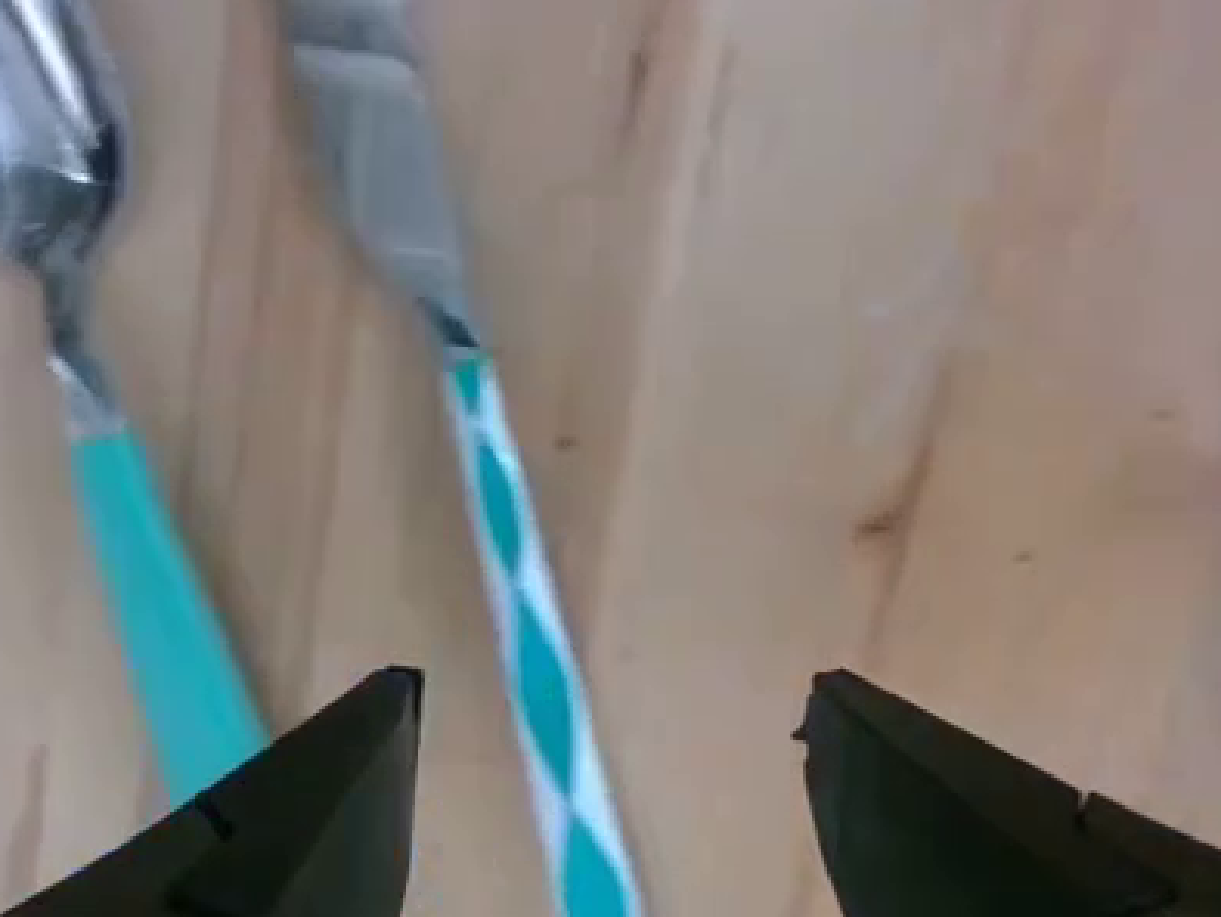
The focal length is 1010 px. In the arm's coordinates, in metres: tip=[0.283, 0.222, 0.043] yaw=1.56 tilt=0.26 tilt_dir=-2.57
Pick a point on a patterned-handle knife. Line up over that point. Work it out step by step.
Patterned-handle knife: pixel (540, 670)
Where the gripper would land: (654, 625)
Offset right in the image ≈ -0.017 m
Offset up in the image ≈ -0.006 m
Image right, in the arm's axes = (cos(yaw), sin(yaw)) = (cos(1.56), sin(1.56)) = (0.011, 1.000)
Image up, in the arm's axes = (-sin(yaw), cos(yaw)) = (-1.000, 0.011)
Move = offset right × image right + offset up × image up = -0.017 × (0.011, 1.000) + (-0.006) × (-1.000, 0.011) = (0.006, -0.017) m
Target = tip + move = (0.283, 0.222) + (0.006, -0.017) = (0.289, 0.205) m
Length of the move = √(0.006² + (-0.017)²) = 0.018 m
Lined up to begin with (within 0.02 m)? 0.018 < 0.02, so yes
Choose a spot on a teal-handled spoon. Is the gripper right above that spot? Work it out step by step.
Teal-handled spoon: pixel (106, 435)
Where the gripper would land: (654, 625)
Offset right in the image ≈ -0.086 m
Offset up in the image ≈ 0.030 m
Image right, in the arm's axes = (cos(yaw), sin(yaw)) = (cos(1.56), sin(1.56)) = (0.011, 1.000)
Image up, in the arm's axes = (-sin(yaw), cos(yaw)) = (-1.000, 0.011)
Move = offset right × image right + offset up × image up = -0.086 × (0.011, 1.000) + 0.030 × (-1.000, 0.011) = (-0.031, -0.086) m
Target = tip + move = (0.283, 0.222) + (-0.031, -0.086) = (0.252, 0.136) m
Length of the move = √((-0.031)² + (-0.086)²) = 0.091 m
Lined up (within 0.02 m)? 0.091 ≥ 0.02, so no
